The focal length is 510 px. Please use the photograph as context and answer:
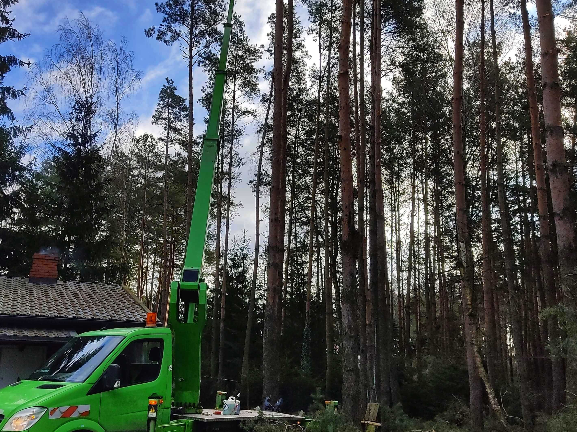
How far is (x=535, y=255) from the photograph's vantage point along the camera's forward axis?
22547 millimetres

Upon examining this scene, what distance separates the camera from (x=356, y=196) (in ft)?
63.6

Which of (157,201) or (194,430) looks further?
(157,201)

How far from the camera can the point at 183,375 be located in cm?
794

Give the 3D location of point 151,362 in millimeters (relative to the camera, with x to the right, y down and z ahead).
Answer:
(-2025, 2162, 7365)

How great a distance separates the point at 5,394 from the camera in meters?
6.67

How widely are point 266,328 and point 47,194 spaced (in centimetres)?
1471

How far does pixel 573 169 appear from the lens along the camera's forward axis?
19131 millimetres

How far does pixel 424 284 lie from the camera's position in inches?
1227

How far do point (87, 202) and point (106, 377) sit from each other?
1570 centimetres

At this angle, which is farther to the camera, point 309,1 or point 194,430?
point 309,1

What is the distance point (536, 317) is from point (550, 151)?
1953 cm

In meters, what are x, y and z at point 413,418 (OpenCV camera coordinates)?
(3.70, 6.03, 15.36)

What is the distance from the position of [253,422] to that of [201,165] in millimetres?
4453

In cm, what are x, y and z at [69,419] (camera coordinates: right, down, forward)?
(-276, 256, 622)

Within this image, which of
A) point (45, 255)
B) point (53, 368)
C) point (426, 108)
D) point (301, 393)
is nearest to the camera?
point (53, 368)

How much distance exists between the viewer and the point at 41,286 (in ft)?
45.0

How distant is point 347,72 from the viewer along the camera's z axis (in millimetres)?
10252

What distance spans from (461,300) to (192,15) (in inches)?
557

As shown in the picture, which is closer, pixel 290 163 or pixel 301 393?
pixel 301 393

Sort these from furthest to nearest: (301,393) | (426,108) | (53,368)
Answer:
(426,108)
(301,393)
(53,368)

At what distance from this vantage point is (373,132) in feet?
48.6

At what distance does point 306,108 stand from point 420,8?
843 centimetres
